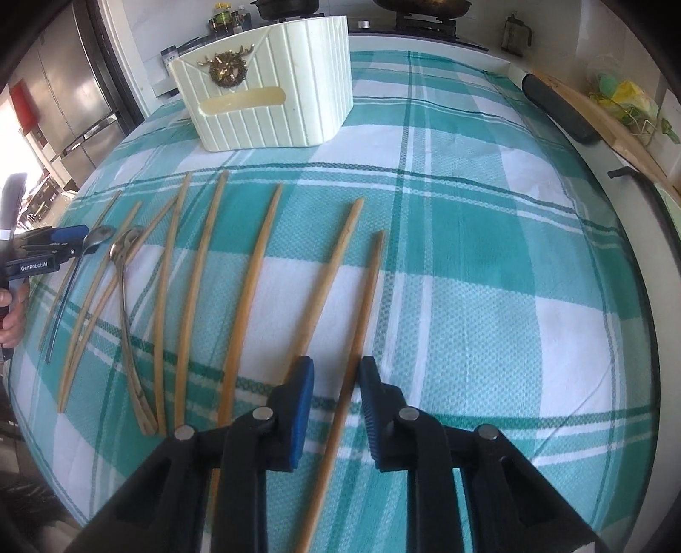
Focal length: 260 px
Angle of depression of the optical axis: 59°
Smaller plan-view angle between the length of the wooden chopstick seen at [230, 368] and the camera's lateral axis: 82°
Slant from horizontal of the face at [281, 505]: 0°
